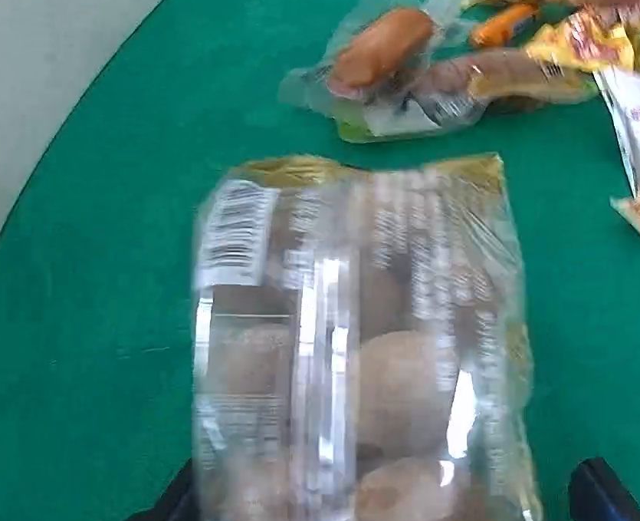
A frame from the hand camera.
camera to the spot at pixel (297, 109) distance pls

About 20.4 centimetres from the camera.

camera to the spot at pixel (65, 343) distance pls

About 14.3 centimetres from the camera.

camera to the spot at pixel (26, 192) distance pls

About 19.0 centimetres from the camera.

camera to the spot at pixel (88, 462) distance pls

About 11.9 centimetres from the camera.

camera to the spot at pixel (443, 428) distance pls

About 7.7 centimetres from the camera.

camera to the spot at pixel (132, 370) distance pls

About 13.5 centimetres from the camera.

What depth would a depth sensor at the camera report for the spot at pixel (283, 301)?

Around 9.1 centimetres.

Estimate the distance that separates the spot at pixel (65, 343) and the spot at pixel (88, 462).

Roughly 4.3 centimetres in a straight line.

